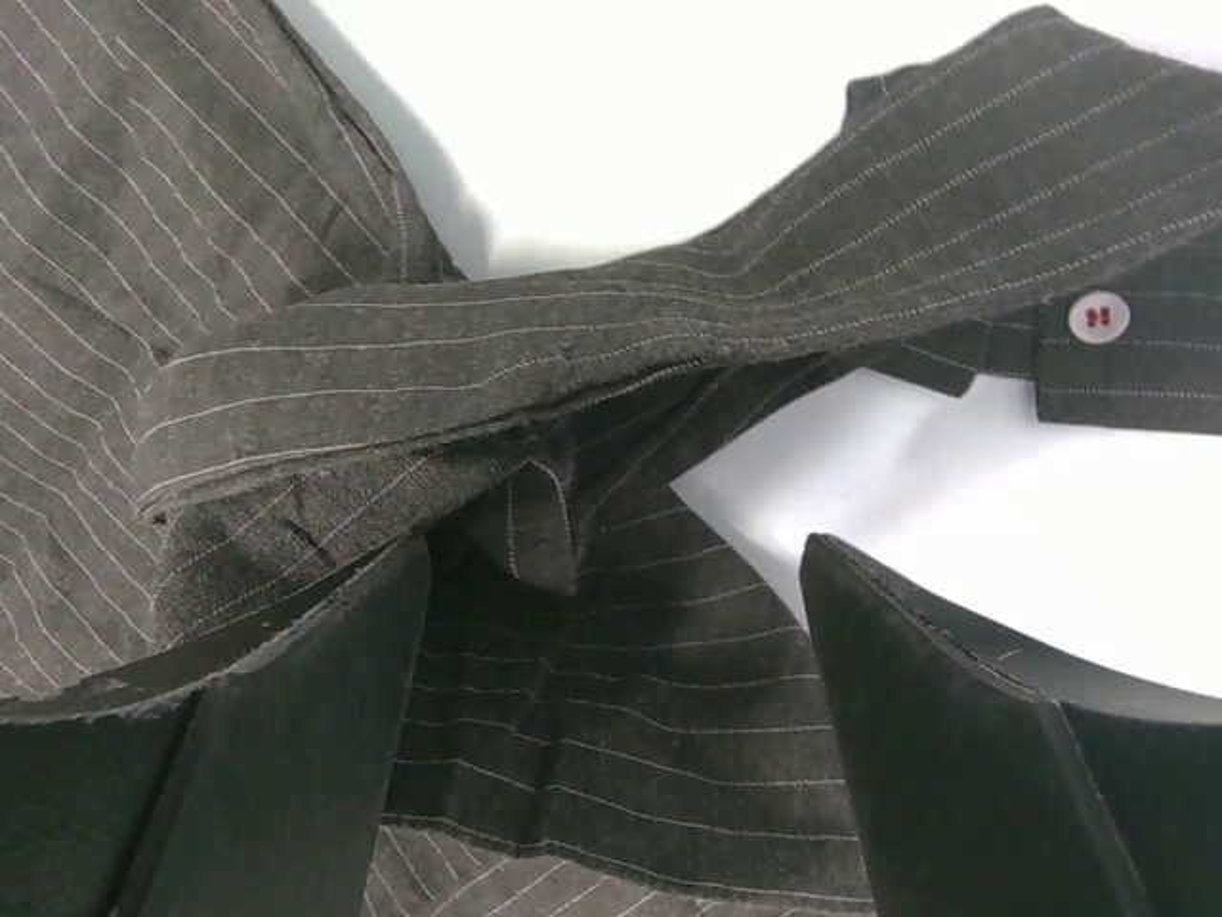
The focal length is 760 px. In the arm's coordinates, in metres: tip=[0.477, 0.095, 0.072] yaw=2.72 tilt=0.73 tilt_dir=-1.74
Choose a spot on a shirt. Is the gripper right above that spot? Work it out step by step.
Shirt: at (260, 383)
Going straight down, the gripper lands at: (640, 502)
Error right in the picture ≈ -0.061 m
Error up in the picture ≈ 0.032 m
Picture right, in the arm's axes = (cos(yaw), sin(yaw)) = (cos(2.72), sin(2.72)) = (-0.912, 0.409)
Picture up, in the arm's axes = (-sin(yaw), cos(yaw)) = (-0.409, -0.912)
Move = error right × picture right + error up × picture up = -0.061 × (-0.912, 0.409) + 0.032 × (-0.409, -0.912) = (0.043, -0.054) m
Goal = tip + move = (0.477, 0.095) + (0.043, -0.054) = (0.520, 0.041) m
Distance to move = √(0.043² + (-0.054)²) = 0.069 m
Lined up (within 0.02 m)? 0.069 ≥ 0.02, so no
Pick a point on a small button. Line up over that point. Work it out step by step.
Small button: at (1100, 316)
Going straight down, the gripper lands at: (640, 502)
Error right in the picture ≈ 0.096 m
Error up in the picture ≈ 0.043 m
Picture right, in the arm's axes = (cos(yaw), sin(yaw)) = (cos(2.72), sin(2.72)) = (-0.912, 0.409)
Picture up, in the arm's axes = (-sin(yaw), cos(yaw)) = (-0.409, -0.912)
Move = error right × picture right + error up × picture up = 0.096 × (-0.912, 0.409) + 0.043 × (-0.409, -0.912) = (-0.105, 0.000) m
Goal = tip + move = (0.477, 0.095) + (-0.105, 0.000) = (0.372, 0.095) m
Distance to move = √((-0.105)² + 0.000²) = 0.105 m
Lined up before moving (within 0.02 m)? 0.105 ≥ 0.02, so no
